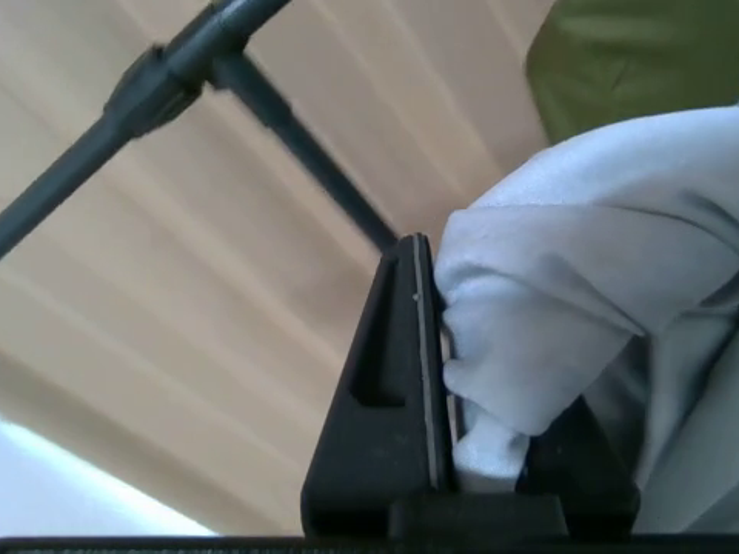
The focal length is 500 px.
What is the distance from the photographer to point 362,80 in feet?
1.909

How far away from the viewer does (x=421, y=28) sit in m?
0.543

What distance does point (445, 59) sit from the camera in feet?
1.835

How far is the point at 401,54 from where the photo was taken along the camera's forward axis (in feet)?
1.838

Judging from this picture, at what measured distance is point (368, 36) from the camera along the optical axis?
55.3 cm

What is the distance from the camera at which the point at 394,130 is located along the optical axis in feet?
2.012

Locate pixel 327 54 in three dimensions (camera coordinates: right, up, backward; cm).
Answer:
(-4.8, 25.2, -56.8)

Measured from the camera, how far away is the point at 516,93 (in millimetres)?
577

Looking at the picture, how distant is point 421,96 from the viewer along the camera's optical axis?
586 millimetres

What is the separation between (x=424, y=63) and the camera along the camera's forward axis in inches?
22.21

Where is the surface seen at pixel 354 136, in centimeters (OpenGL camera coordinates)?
(-1.8, 17.5, -62.2)

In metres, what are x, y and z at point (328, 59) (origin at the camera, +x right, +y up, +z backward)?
(-0.046, 0.248, -0.572)
